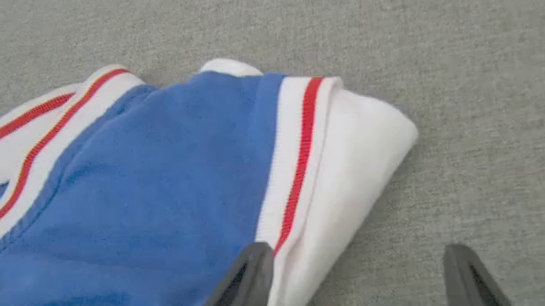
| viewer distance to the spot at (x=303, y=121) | 14.1cm |
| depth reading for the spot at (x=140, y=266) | 14.5cm |
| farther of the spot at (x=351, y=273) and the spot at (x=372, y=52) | the spot at (x=372, y=52) |
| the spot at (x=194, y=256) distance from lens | 14.0cm |
